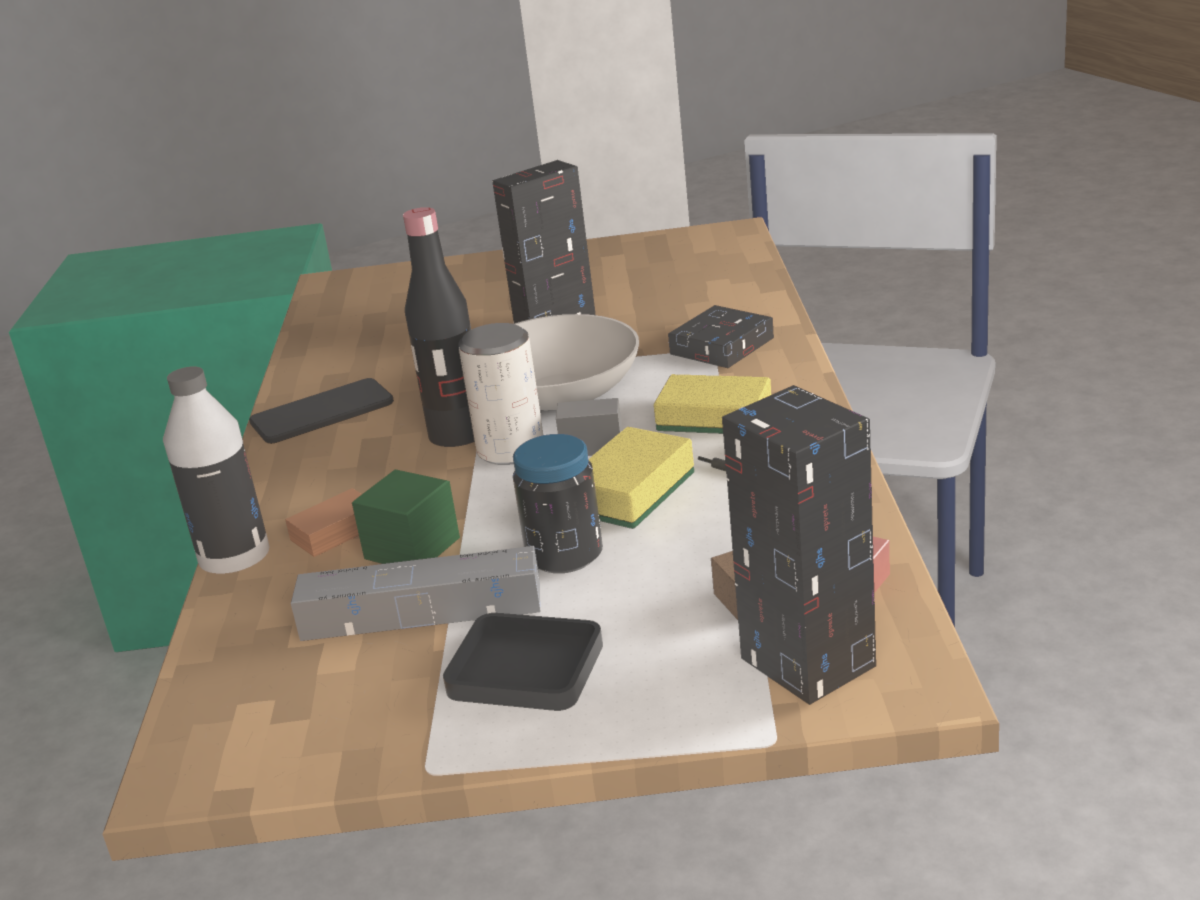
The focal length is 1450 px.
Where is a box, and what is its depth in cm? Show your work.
Location: (802, 540)
Edge pixels: (793, 385), (817, 700)
Size in the image = sqrt((817 - 793)^2 + (700 - 385)^2) = 316 px
Physical size: about 22.2 cm
Distance = focal length * physical size / size in the image = 1450 * 22.2 / 316 = 101.9 cm
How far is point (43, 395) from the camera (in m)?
2.58
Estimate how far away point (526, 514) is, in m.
1.18
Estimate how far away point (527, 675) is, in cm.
108.2
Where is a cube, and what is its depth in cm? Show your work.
Location: (406, 518)
Edge pixels: (356, 524), (453, 506)
Size in the image = sqrt((453 - 356)^2 + (524 - 506)^2) = 99 px
Physical size: about 8.3 cm
Distance = focal length * physical size / size in the image = 1450 * 8.3 / 99 = 121.6 cm
